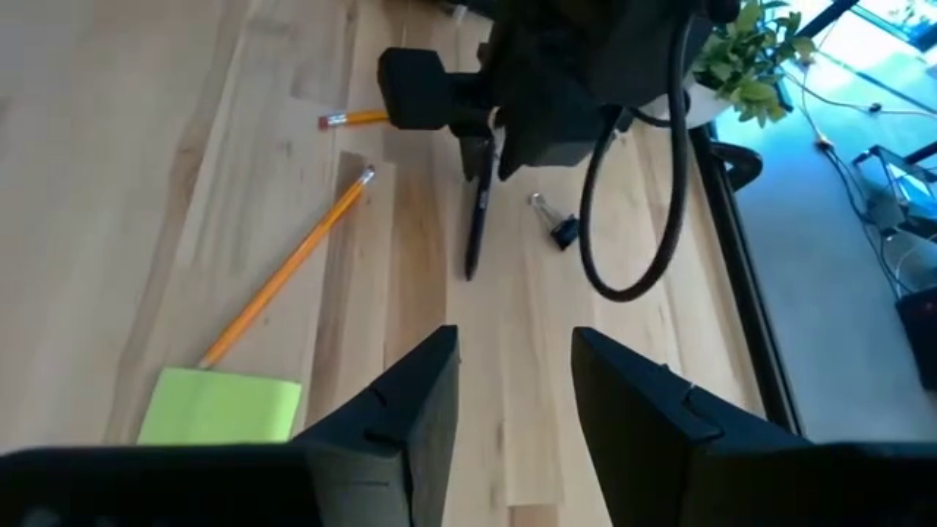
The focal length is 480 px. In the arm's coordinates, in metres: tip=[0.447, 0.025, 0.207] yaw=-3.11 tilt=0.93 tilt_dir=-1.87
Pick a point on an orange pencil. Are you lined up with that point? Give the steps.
Orange pencil: at (268, 292)
Spot straight below the gripper: (351, 453)
Offset right in the image: about -0.064 m
Offset up in the image: about 0.091 m
Image right, in the arm's axes = (cos(yaw), sin(yaw)) = (cos(-3.11), sin(-3.11)) = (-1.000, -0.032)
Image up, in the arm's axes = (-sin(yaw), cos(yaw)) = (0.032, -1.000)
Move = offset right * image right + offset up * image up = -0.064 * (-1.000, -0.032) + 0.091 * (0.032, -1.000) = (0.067, -0.089) m
Target = tip + move = (0.447, 0.025) + (0.067, -0.089) = (0.514, -0.064) m
Length of the move = sqrt(0.067^2 + (-0.089)^2) = 0.111 m
Lined up (within 0.02 m)? 0.111 >= 0.02, so no
